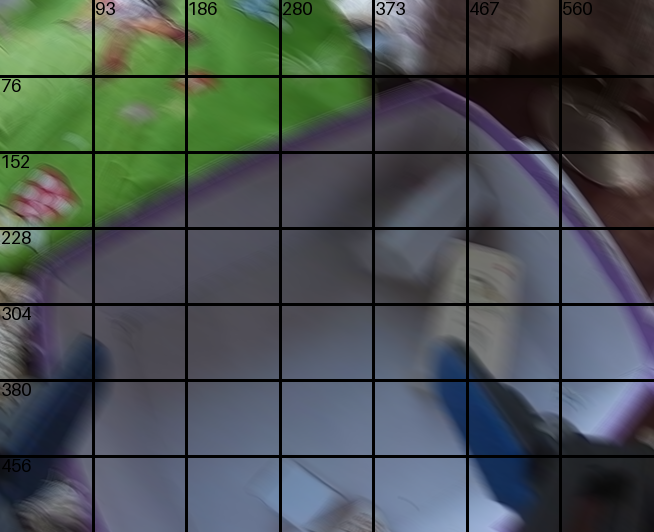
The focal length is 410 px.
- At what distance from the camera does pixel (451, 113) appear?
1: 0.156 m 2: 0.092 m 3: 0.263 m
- 3
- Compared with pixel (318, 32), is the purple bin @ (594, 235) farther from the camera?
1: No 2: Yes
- 1
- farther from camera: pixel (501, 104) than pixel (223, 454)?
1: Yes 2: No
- 1
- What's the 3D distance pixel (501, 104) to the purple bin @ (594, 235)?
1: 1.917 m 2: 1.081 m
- 2
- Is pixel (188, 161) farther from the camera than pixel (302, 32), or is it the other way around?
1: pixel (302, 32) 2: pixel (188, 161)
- 1
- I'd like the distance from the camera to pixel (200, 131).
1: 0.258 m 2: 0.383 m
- 1
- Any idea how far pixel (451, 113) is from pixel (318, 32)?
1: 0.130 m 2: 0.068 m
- 1
